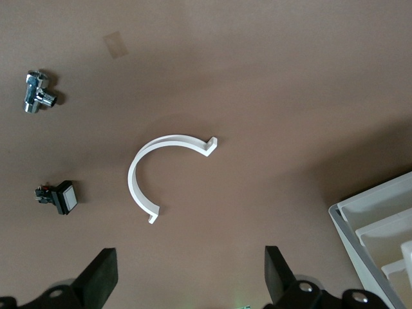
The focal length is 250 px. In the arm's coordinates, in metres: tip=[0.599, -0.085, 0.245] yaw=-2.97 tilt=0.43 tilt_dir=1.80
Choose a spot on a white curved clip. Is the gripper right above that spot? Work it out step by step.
White curved clip: pixel (132, 180)
Going straight down, the gripper lands at: (195, 118)
Gap right in the image ≈ -0.109 m
Gap up in the image ≈ -0.096 m
Image right, in the arm's axes = (cos(yaw), sin(yaw)) = (cos(-2.97), sin(-2.97)) = (-0.985, -0.171)
Image up, in the arm's axes = (-sin(yaw), cos(yaw)) = (0.171, -0.985)
Move = gap right * image right + gap up * image up = -0.109 * (-0.985, -0.171) + (-0.096) * (0.171, -0.985) = (0.091, 0.113) m
New position = tip + move = (0.599, -0.085) + (0.091, 0.113) = (0.690, 0.028) m
Distance to move = sqrt(0.091^2 + 0.113^2) = 0.145 m
Lined up (within 0.02 m)? 0.145 >= 0.02, so no
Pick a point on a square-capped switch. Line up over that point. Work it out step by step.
Square-capped switch: pixel (61, 196)
Going straight down, the gripper lands at: (195, 118)
Gap right in the image ≈ -0.226 m
Gap up in the image ≈ -0.116 m
Image right, in the arm's axes = (cos(yaw), sin(yaw)) = (cos(-2.97), sin(-2.97)) = (-0.985, -0.171)
Image up, in the arm's axes = (-sin(yaw), cos(yaw)) = (0.171, -0.985)
Move = gap right * image right + gap up * image up = -0.226 * (-0.985, -0.171) + (-0.116) * (0.171, -0.985) = (0.203, 0.153) m
New position = tip + move = (0.599, -0.085) + (0.203, 0.153) = (0.802, 0.068) m
Distance to move = sqrt(0.203^2 + 0.153^2) = 0.254 m
Lined up already (within 0.02 m)? 0.254 >= 0.02, so no
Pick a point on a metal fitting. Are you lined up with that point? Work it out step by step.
Metal fitting: pixel (37, 101)
Going straight down, the gripper lands at: (195, 118)
Gap right in the image ≈ -0.220 m
Gap up in the image ≈ 0.038 m
Image right, in the arm's axes = (cos(yaw), sin(yaw)) = (cos(-2.97), sin(-2.97)) = (-0.985, -0.171)
Image up, in the arm's axes = (-sin(yaw), cos(yaw)) = (0.171, -0.985)
Move = gap right * image right + gap up * image up = -0.220 * (-0.985, -0.171) + 0.038 * (0.171, -0.985) = (0.223, 0.000) m
New position = tip + move = (0.599, -0.085) + (0.223, 0.000) = (0.822, -0.085) m
Distance to move = sqrt(0.223^2 + 0.000^2) = 0.223 m
Lined up (within 0.02 m)? 0.223 >= 0.02, so no
